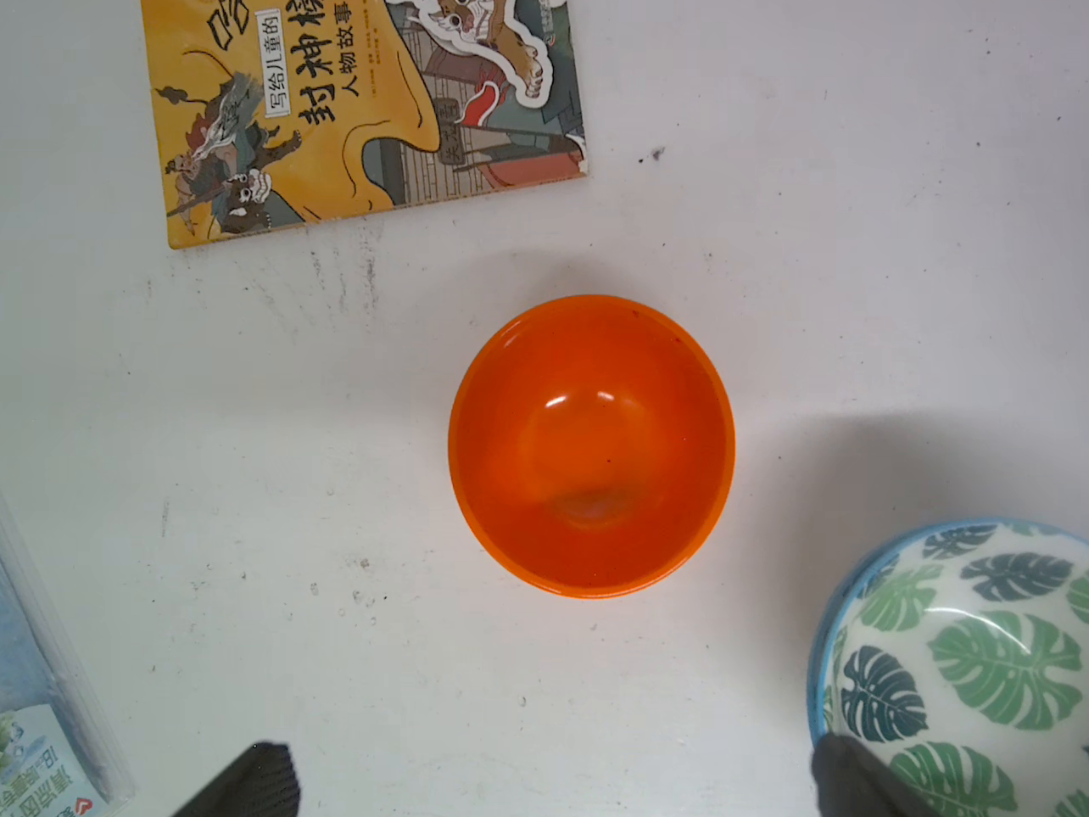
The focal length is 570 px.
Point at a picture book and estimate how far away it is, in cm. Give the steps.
Pixel: (368, 82)
Opposite edges: (151, 97), (574, 46)
Size in the image = sqrt((574 - 151)^2 + (97 - 46)^2) = 426 px
True size ≈ 23.2 cm
Distance from the camera = focal length * true size / size in the image = 570 * 23.2 / 426 = 31.0 cm
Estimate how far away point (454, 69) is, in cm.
30.5
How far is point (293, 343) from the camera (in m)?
0.299
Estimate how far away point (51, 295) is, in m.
0.315
